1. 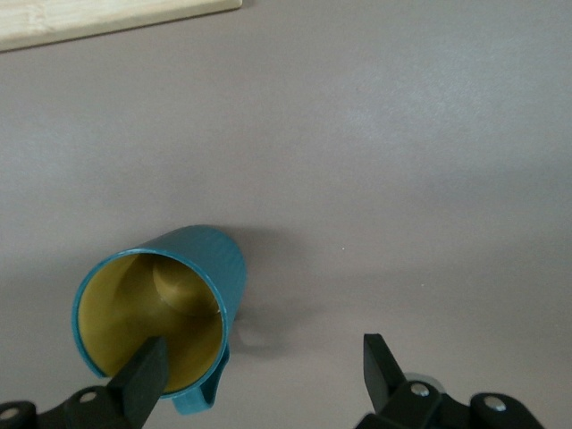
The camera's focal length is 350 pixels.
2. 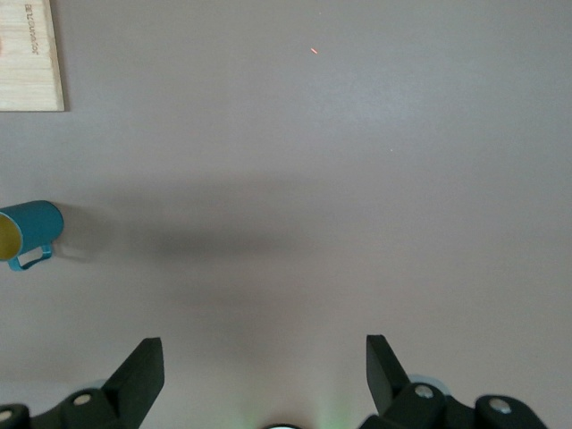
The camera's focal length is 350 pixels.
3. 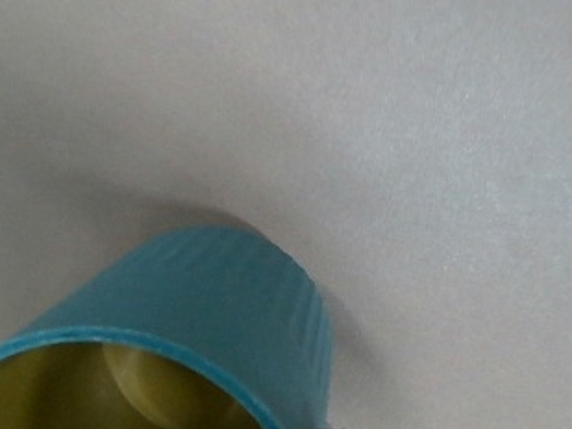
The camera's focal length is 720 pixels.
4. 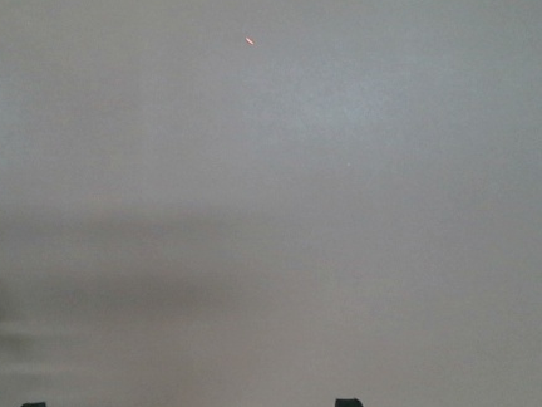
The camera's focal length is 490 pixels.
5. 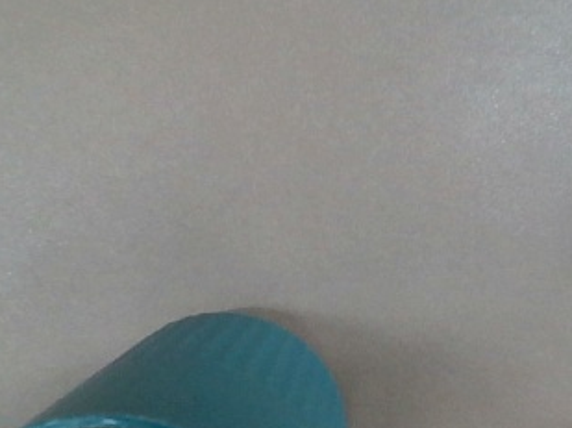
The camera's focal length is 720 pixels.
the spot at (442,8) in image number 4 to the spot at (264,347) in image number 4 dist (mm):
478
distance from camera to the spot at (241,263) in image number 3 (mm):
196
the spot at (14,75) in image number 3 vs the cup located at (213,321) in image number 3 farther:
spot at (14,75) in image number 3
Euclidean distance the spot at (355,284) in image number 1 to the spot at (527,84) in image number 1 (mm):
193
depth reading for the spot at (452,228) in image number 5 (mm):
220
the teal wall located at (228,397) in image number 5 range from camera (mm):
154
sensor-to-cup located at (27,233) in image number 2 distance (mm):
534
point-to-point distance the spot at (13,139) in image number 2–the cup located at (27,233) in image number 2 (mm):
178
